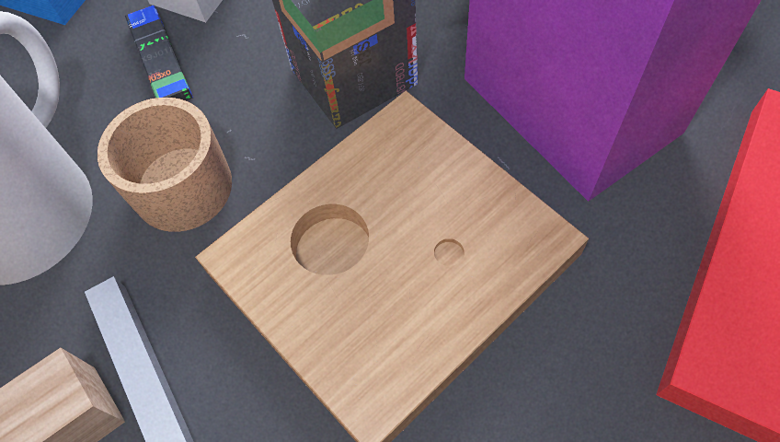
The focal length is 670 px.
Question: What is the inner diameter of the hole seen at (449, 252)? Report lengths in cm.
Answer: 1.4

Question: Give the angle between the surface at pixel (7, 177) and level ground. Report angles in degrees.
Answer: 89

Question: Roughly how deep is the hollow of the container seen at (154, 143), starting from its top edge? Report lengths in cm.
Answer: 3.7

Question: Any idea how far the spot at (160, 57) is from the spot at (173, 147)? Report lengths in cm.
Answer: 6.2

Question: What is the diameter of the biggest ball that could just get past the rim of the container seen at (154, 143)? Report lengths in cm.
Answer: 4.4

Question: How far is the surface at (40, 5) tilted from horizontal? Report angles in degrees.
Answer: 90

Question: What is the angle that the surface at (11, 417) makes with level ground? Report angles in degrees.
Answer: 0

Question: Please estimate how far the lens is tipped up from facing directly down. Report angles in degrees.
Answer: 28

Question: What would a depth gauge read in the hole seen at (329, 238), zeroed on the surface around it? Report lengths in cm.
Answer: 1.5

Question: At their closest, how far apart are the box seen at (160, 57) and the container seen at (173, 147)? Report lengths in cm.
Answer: 2.8

